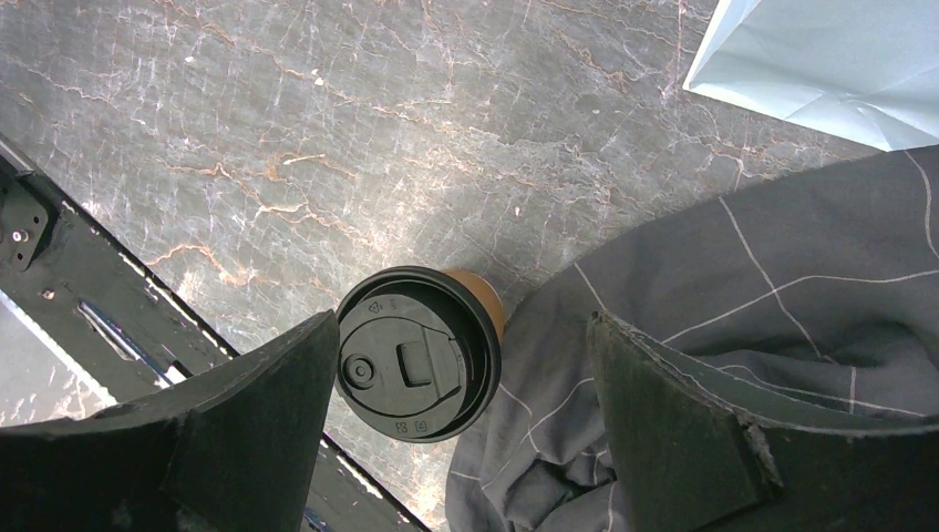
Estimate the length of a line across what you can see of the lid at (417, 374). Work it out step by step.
Actual size ≈ 8.2 cm
Edge pixels: (416, 441), (421, 269)
Size in the image = sqrt((421 - 416)^2 + (441 - 269)^2) = 172 px
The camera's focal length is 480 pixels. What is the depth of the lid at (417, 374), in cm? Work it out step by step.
Distance from the camera = focal length * actual size / size in the image = 480 * 8.2 / 172 = 22.9 cm
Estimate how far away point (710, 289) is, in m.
0.273
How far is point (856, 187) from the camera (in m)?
0.245
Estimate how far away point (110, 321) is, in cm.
40.5
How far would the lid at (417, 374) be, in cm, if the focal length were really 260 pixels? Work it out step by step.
Distance from the camera = focal length * actual size / size in the image = 260 * 8.2 / 172 = 12.4 cm
